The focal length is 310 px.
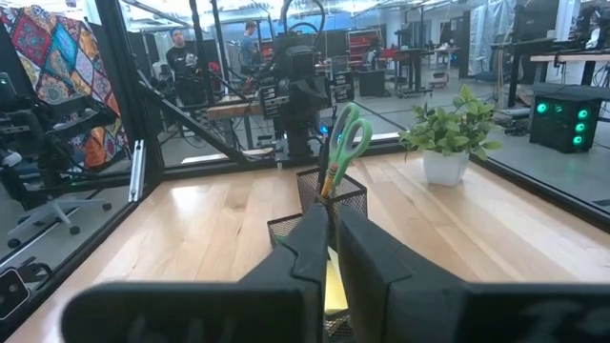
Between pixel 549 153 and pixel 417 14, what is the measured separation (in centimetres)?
275.0

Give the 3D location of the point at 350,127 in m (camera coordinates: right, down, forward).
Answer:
(0.057, -0.052, 0.371)

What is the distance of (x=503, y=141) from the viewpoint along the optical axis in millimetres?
3328

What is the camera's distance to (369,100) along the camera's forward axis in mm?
4827

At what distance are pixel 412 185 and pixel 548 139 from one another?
3270 millimetres

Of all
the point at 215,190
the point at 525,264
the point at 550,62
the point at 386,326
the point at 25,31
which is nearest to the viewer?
the point at 386,326

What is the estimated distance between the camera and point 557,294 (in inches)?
1.33

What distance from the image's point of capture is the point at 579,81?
10.461 ft

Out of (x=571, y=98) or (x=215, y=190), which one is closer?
(x=215, y=190)

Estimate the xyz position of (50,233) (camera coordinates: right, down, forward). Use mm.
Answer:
(-1953, 492, 2369)

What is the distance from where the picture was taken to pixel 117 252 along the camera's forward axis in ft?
1.543

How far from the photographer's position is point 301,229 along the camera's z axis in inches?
3.21

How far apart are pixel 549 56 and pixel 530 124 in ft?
2.183

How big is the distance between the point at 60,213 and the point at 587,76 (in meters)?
4.897

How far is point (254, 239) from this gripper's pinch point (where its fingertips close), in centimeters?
37.1

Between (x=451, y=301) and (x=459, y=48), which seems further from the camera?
(x=459, y=48)

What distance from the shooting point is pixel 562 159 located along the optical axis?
2709mm

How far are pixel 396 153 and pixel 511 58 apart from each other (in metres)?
3.977

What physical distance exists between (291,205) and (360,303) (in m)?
0.481

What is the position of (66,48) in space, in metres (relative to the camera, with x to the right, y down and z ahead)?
(-2.355, -1.219, 3.042)

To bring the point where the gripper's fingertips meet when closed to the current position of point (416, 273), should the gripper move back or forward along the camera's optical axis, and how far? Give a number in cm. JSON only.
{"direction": "back", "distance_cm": 4.9}

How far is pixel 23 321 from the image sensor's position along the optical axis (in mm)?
352

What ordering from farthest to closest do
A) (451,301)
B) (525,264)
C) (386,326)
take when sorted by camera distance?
1. (525,264)
2. (386,326)
3. (451,301)

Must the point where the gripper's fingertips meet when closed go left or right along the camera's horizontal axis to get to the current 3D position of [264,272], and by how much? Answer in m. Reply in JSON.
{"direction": "left", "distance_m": 0.018}

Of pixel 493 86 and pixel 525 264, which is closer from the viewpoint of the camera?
pixel 525 264

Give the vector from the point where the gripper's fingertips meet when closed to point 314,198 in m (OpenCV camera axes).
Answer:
(0.003, 0.016, 0.269)

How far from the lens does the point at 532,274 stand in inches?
12.95
